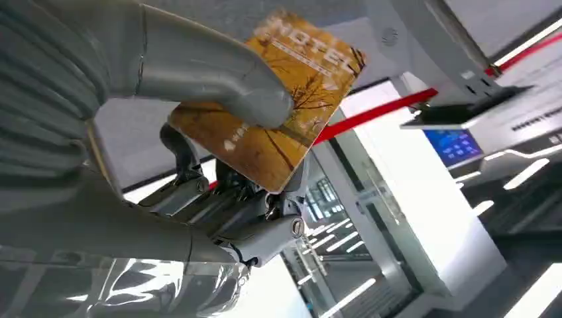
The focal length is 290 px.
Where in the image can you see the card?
[308,99]

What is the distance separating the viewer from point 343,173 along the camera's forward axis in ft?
11.909

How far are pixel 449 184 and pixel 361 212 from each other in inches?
41.06

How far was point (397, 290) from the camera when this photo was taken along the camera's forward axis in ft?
10.649

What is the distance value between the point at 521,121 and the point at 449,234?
12.781ft

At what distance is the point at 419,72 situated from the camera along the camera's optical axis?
4.173ft

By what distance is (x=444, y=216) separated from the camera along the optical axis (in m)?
3.024

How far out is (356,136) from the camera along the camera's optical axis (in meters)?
3.167

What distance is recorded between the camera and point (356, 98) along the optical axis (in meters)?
3.296

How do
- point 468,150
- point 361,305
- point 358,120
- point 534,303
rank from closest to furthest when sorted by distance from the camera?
point 358,120
point 534,303
point 361,305
point 468,150

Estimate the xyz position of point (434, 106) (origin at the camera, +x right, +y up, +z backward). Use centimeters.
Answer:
(68.9, 24.5, -128.2)

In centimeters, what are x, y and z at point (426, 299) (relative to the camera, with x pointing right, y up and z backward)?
(154.2, -147.2, -301.8)

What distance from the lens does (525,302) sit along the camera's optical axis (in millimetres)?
2299

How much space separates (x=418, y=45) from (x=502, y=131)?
228.35 inches

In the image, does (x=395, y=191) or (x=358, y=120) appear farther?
(x=395, y=191)

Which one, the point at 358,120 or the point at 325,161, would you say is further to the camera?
the point at 325,161

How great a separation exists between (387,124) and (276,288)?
212.3cm

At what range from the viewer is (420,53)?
1219mm
